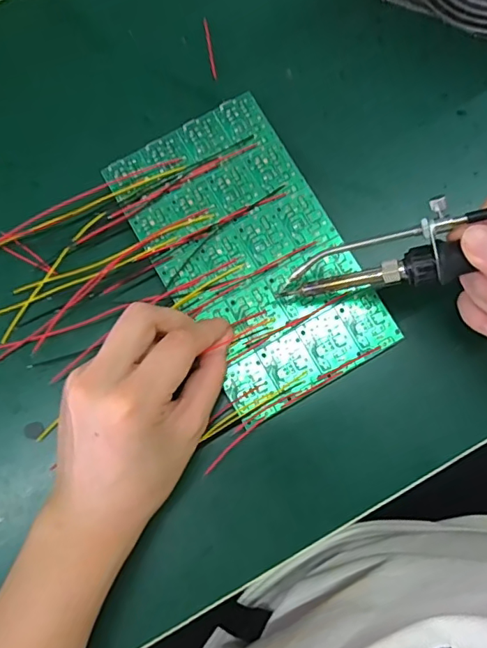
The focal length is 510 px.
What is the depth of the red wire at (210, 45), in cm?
33.0
